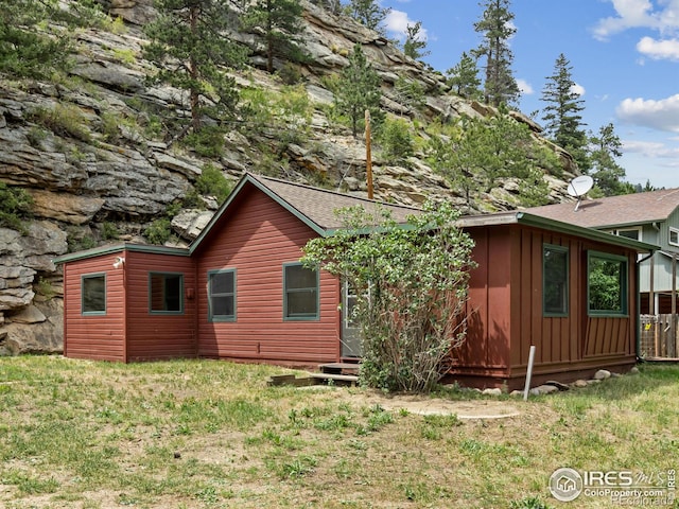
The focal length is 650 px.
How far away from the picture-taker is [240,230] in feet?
46.9

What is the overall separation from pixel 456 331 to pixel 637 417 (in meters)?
2.93

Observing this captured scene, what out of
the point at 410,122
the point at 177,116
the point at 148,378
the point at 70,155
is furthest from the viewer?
the point at 410,122

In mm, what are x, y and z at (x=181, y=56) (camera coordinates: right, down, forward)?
(-6191, -7776, 25422)

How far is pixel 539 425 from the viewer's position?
7285 millimetres

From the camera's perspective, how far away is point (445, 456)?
20.6 ft

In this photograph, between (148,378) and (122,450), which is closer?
(122,450)

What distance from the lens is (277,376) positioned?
412 inches

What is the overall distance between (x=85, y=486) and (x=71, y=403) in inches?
146

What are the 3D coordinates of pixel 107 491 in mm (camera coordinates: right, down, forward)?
(-1897, 1940, 5293)

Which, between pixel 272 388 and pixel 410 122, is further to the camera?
pixel 410 122

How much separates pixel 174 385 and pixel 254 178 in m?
5.01

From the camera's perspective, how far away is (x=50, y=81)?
75.6 ft

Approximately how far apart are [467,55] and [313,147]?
28412 millimetres

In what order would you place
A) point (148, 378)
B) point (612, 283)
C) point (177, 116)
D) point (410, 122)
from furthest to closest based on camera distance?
point (410, 122) > point (177, 116) > point (612, 283) > point (148, 378)

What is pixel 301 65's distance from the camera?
41469mm

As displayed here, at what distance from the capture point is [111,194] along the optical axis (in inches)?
806

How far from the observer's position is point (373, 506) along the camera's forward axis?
4.94 metres

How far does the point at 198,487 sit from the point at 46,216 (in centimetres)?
1523

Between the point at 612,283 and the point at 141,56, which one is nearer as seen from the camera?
the point at 612,283

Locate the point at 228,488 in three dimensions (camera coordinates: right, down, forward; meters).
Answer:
(-0.92, 1.94, 5.35)

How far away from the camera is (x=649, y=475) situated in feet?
18.8

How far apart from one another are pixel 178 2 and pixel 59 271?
13.3 metres
